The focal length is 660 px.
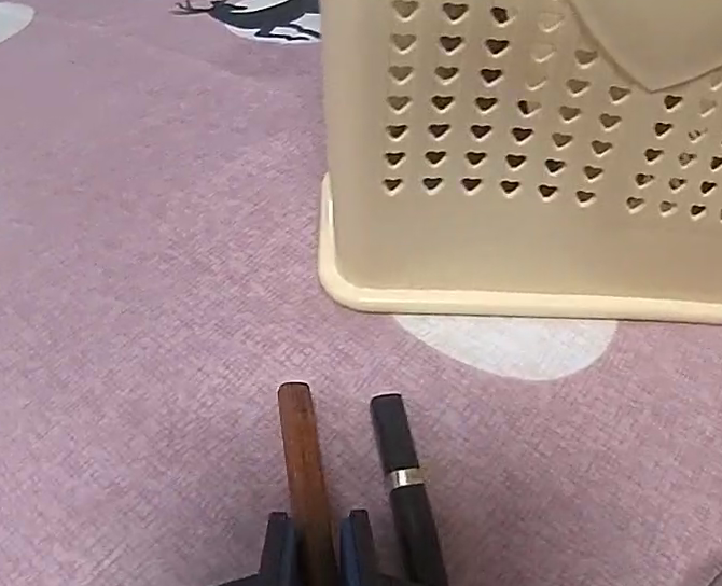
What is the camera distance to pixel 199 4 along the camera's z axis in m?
0.315

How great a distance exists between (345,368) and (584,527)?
6.7cm

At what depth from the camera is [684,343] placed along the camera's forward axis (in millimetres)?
167

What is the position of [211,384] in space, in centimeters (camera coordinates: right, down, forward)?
(-3.5, 2.1, 15.2)

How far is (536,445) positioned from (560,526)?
20 millimetres

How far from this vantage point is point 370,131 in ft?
0.439

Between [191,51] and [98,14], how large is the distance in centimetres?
8.5

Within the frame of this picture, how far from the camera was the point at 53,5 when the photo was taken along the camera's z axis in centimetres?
32.9

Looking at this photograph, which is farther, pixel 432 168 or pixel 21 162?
pixel 21 162

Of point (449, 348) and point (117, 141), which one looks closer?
point (449, 348)

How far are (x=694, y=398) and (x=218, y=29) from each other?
254 mm

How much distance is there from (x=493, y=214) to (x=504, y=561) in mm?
77

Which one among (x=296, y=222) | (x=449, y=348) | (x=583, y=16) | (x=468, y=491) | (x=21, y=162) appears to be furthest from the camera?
(x=21, y=162)

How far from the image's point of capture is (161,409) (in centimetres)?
14.7

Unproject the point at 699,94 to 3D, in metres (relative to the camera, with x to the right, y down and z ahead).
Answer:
(0.071, -0.043, 0.121)

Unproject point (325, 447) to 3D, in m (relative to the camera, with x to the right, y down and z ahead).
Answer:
(-0.008, 0.034, 0.142)

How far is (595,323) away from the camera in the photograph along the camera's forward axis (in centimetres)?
17.1

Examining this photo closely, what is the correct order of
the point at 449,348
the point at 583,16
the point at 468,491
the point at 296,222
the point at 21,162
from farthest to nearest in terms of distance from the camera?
the point at 21,162, the point at 296,222, the point at 449,348, the point at 468,491, the point at 583,16

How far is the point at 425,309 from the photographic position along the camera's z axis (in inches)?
6.63

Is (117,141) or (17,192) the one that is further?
(117,141)

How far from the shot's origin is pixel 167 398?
5.87 inches

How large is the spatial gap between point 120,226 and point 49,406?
6.6 cm

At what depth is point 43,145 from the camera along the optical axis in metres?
0.224
